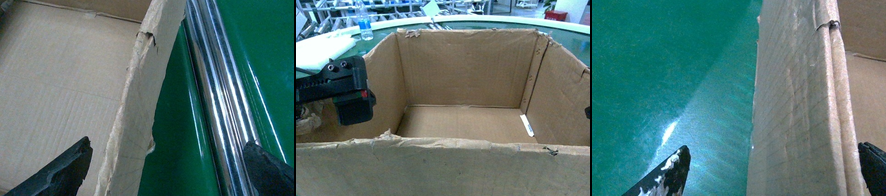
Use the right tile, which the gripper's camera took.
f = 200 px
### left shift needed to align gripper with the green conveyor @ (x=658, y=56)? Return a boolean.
True

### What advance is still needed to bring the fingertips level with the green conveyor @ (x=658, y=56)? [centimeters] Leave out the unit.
20.5

